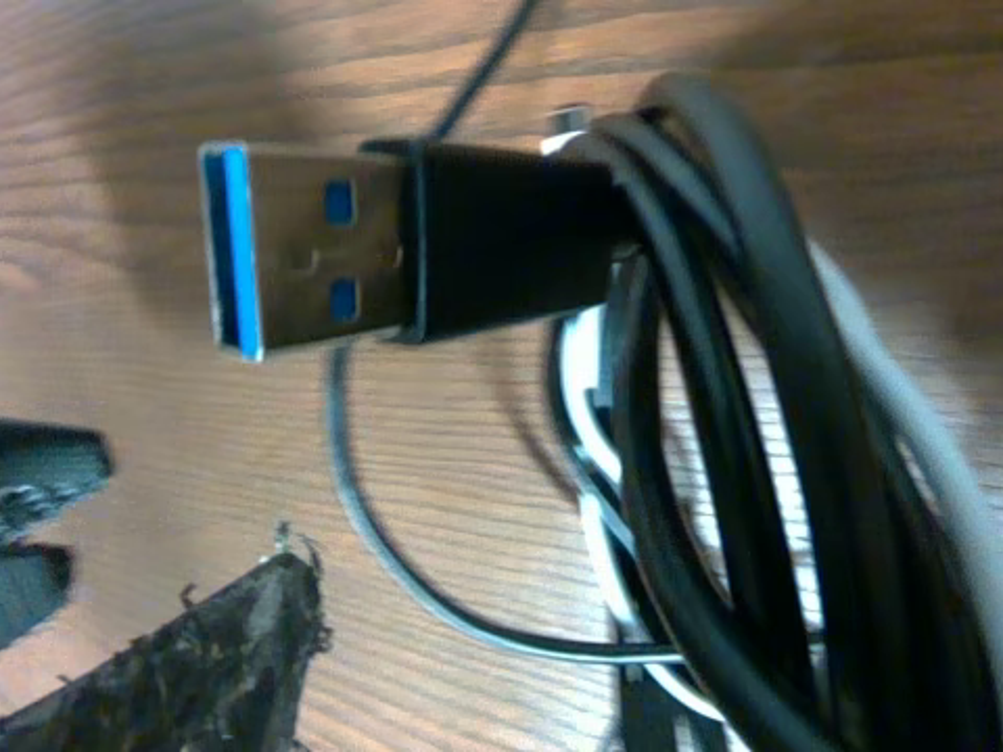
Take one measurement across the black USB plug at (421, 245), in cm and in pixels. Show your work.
Actual size ≈ 2.3 cm
Edge pixels: (412, 143), (430, 339)
Apparent size = √((430 - 412)² + (339 - 143)²) = 197 px
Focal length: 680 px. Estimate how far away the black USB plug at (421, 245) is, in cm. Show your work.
Distance from the camera = focal length · actual size / apparent size = 680 · 2.3 / 197 = 7.9 cm
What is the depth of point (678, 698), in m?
0.157
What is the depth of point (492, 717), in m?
0.204
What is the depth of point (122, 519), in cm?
30.3
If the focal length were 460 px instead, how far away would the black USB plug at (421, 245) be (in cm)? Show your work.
Distance from the camera = focal length · actual size / apparent size = 460 · 2.3 / 197 = 5.4 cm
